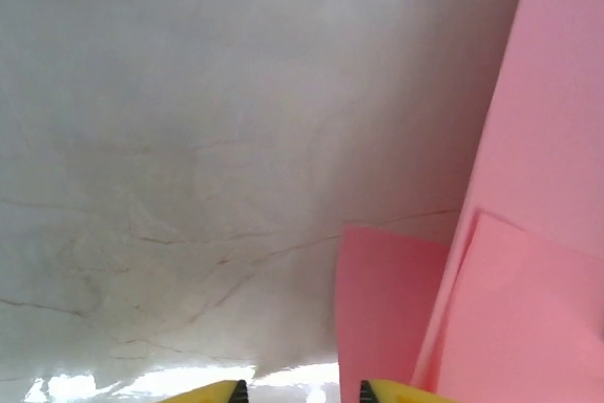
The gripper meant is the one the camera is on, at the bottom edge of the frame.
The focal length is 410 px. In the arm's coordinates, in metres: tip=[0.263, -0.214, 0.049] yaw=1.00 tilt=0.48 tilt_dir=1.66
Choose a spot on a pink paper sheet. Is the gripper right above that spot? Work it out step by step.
Pink paper sheet: pixel (530, 358)
Where the gripper would land: (258, 344)
Offset right in the image: about 0.062 m
Offset up in the image: about 0.002 m
Image right, in the arm's axes = (cos(yaw), sin(yaw)) = (cos(1.00), sin(1.00)) = (0.540, 0.841)
Image up, in the arm's axes = (-sin(yaw), cos(yaw)) = (-0.841, 0.540)
Move = offset right * image right + offset up * image up = 0.062 * (0.540, 0.841) + 0.002 * (-0.841, 0.540) = (0.032, 0.053) m
Goal = tip + move = (0.263, -0.214) + (0.032, 0.053) = (0.295, -0.161) m
Length of the move = sqrt(0.032^2 + 0.053^2) = 0.062 m
Lined up (within 0.02 m)? 0.062 >= 0.02, so no
